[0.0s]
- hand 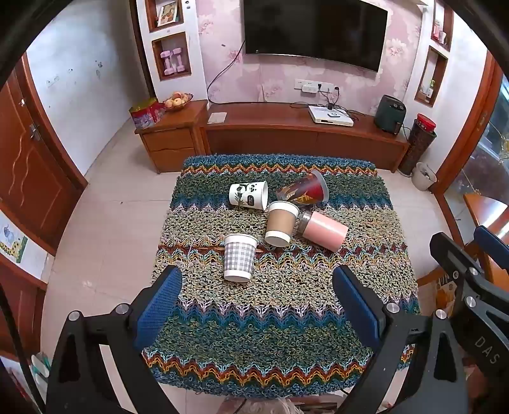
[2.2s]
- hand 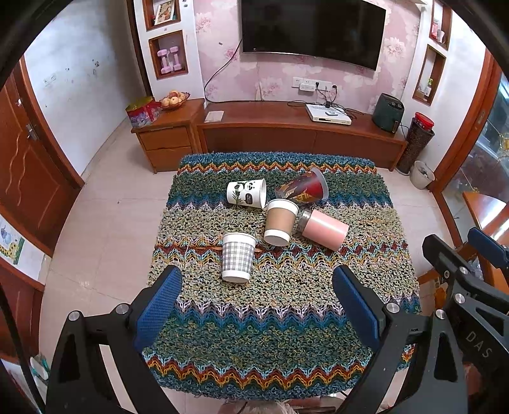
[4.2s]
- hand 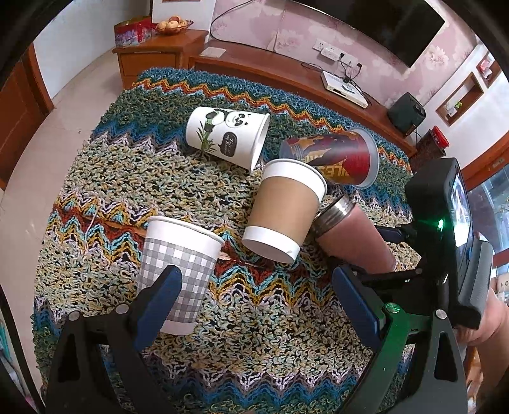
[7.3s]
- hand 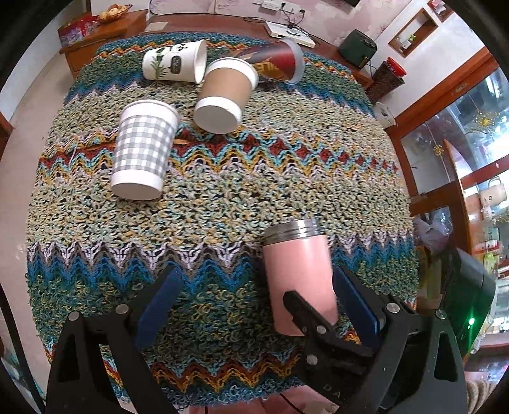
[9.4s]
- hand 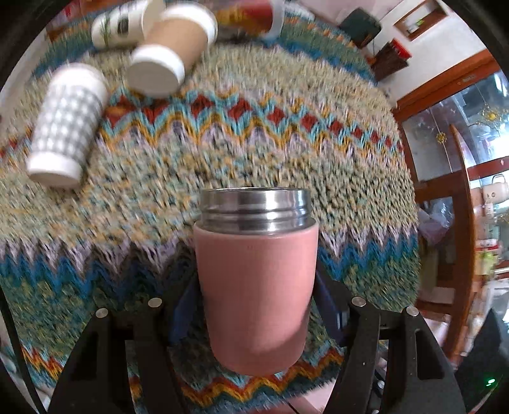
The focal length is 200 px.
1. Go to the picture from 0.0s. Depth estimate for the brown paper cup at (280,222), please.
402 millimeters
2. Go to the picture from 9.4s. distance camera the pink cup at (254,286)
74 millimeters
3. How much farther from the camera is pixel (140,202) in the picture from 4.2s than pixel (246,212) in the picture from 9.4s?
118 millimeters
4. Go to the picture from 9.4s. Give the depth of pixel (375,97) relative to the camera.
255 millimeters
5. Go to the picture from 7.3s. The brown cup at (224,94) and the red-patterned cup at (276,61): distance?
123 millimeters
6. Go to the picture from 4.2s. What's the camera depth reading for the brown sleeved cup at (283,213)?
163 millimeters
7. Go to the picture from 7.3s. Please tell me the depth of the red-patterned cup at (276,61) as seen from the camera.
220 millimeters
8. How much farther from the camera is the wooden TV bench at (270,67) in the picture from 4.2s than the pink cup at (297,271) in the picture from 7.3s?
769 millimeters
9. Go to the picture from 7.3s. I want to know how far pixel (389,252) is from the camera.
266 millimeters
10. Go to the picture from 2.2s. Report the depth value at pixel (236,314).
345 millimeters
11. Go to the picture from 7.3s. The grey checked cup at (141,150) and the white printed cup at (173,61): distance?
156 millimeters
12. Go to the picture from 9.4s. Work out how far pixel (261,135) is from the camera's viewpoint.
174 millimeters
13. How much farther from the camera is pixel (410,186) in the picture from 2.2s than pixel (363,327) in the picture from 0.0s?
1356 millimeters
